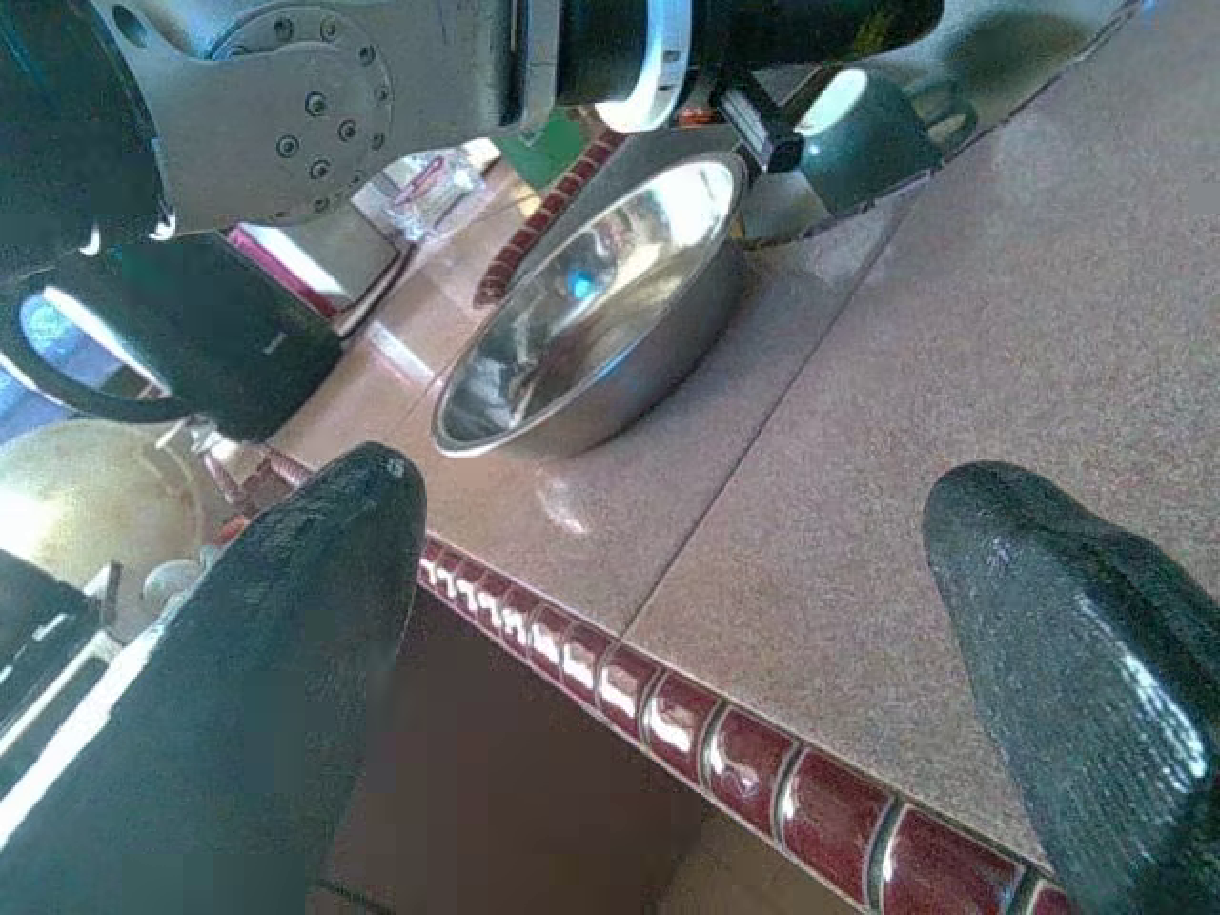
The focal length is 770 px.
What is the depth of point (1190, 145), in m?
0.156
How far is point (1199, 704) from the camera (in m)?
0.057
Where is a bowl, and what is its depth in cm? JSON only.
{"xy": [616, 315], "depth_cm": 31.5}
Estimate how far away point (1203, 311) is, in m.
0.129
